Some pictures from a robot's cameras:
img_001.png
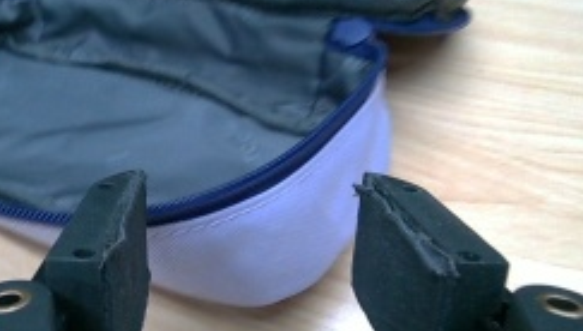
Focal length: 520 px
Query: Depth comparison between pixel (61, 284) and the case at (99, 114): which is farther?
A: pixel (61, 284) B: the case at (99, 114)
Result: B
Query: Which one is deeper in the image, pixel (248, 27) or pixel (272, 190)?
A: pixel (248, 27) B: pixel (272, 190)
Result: A
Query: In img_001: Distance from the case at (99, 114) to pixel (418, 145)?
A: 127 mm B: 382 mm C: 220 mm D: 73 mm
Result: A
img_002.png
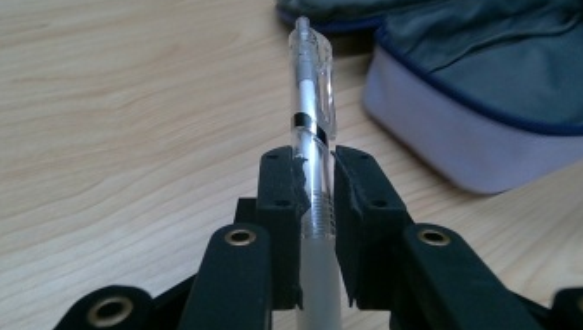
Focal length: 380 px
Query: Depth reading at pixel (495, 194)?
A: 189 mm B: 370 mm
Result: A
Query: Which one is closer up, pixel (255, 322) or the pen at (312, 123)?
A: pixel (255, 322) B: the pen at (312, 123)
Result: A
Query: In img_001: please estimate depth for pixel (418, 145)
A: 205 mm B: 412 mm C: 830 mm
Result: A
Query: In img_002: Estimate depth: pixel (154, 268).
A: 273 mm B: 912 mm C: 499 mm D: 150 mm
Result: D
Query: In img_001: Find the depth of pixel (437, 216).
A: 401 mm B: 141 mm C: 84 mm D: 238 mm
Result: C
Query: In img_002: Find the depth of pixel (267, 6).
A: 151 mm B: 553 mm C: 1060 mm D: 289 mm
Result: D
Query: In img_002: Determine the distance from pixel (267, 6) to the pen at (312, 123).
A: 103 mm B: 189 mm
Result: B
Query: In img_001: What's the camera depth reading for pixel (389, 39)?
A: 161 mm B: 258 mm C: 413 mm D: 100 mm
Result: B
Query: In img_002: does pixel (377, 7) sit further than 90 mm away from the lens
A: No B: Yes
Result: B
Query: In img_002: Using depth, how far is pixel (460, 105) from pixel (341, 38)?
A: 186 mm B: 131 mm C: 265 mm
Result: B
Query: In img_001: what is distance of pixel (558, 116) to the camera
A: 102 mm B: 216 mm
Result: B
